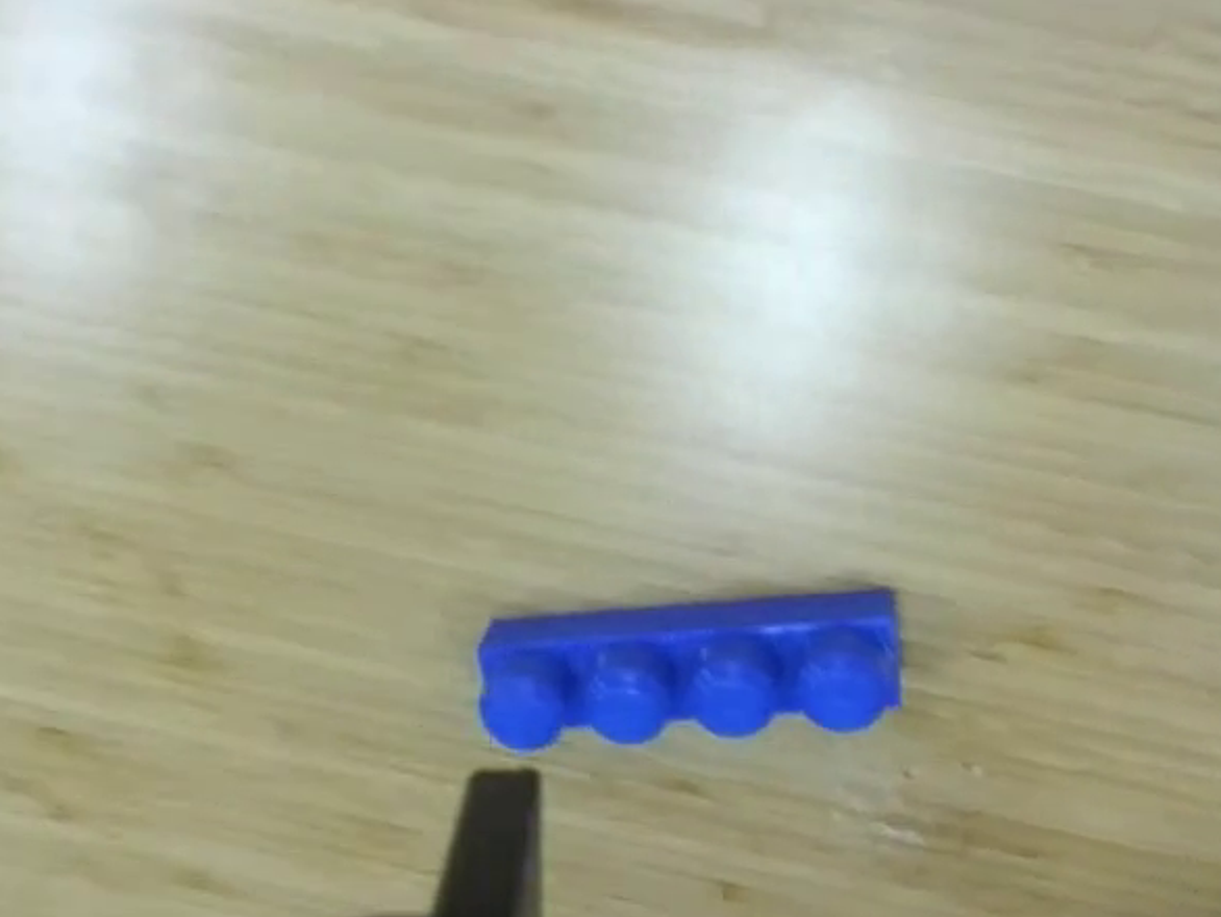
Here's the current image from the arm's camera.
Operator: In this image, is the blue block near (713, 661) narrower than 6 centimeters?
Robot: yep
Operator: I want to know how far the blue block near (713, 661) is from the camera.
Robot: The camera is 44.1 centimeters from the blue block near (713, 661).
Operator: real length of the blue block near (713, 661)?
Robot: About 12.2 centimeters, I think.
